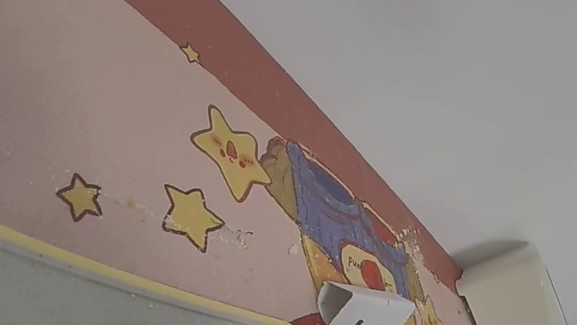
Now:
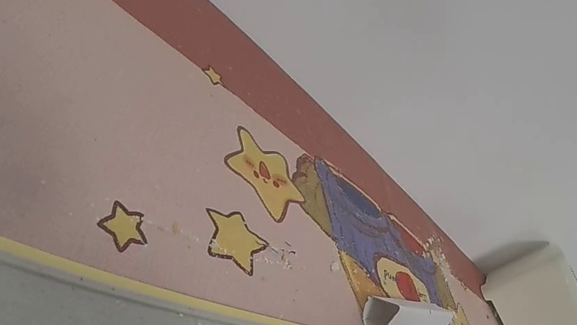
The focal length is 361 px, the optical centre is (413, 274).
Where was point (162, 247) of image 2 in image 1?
[116, 219]
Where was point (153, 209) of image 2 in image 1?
[111, 183]
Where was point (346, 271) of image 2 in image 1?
[306, 255]
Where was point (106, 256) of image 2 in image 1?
[62, 227]
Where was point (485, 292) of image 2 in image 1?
[459, 287]
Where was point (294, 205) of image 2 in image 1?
[258, 186]
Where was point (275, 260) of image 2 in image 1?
[230, 239]
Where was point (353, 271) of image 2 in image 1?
[314, 255]
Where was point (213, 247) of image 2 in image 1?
[167, 222]
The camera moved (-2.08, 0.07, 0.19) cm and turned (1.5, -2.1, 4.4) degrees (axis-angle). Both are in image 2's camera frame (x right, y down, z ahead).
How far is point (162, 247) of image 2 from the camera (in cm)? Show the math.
Match in image 1: (116, 219)
Lens distortion: too large to triangulate
Depth by eye: about 13.2 cm
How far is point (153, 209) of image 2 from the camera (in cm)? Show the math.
Match in image 1: (111, 183)
Lens distortion: too large to triangulate
Depth by eye: about 13.5 cm
